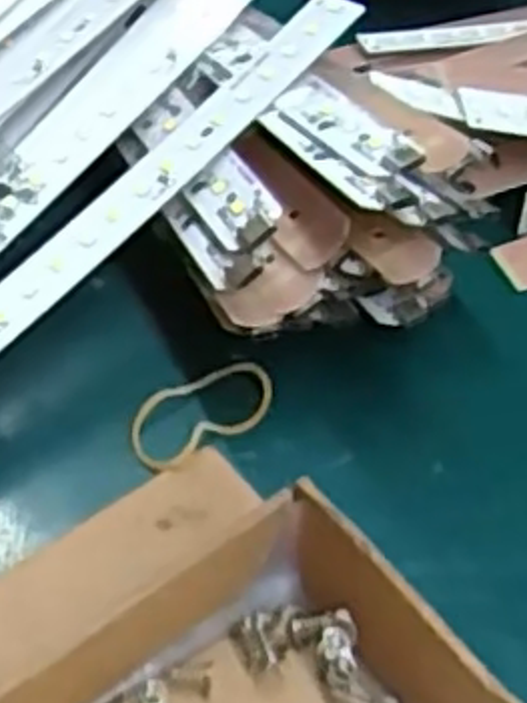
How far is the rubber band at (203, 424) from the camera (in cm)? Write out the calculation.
Opposite edges: (130, 447), (272, 378)
Physical size ≈ 4.2 cm
Size in the image = √((272 - 130)² + (447 - 378)²) = 158 px
Focal length ≈ 1180 px
Distance from the camera = focal length · physical size / size in the image = 1180 · 4.2 / 158 = 31.4 cm
